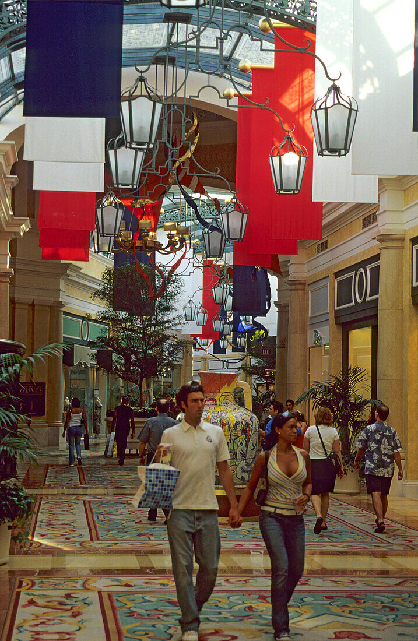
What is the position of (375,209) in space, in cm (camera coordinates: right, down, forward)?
(286, -190, 1415)

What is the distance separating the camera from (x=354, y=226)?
15.6m

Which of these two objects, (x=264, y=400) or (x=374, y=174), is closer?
(x=374, y=174)

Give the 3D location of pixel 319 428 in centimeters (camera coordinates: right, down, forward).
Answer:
(122, 119, 909)

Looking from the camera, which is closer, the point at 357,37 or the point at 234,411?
the point at 357,37

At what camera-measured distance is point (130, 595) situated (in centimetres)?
581

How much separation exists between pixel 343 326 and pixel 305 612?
1168 centimetres

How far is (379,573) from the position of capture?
6.84 metres

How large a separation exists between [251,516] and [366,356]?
21.7 ft

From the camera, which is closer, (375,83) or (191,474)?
(191,474)

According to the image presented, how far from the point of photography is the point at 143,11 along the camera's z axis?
1261 cm

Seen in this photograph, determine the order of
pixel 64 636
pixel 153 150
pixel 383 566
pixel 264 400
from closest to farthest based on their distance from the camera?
pixel 64 636 < pixel 383 566 < pixel 153 150 < pixel 264 400

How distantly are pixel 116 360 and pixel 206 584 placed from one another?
18351 millimetres

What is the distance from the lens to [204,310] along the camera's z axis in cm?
2616

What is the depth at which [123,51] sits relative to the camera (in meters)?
13.7

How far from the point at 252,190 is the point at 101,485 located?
18.6 feet

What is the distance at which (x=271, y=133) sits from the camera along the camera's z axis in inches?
419

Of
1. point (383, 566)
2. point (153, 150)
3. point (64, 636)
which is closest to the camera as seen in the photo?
point (64, 636)

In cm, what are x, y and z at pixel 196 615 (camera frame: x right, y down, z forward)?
(-7, 166, 464)

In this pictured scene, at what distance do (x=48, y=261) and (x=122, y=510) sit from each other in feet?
48.2

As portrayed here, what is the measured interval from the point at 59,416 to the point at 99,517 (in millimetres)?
14333

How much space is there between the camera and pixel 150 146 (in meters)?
7.48

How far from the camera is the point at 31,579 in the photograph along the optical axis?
627 cm
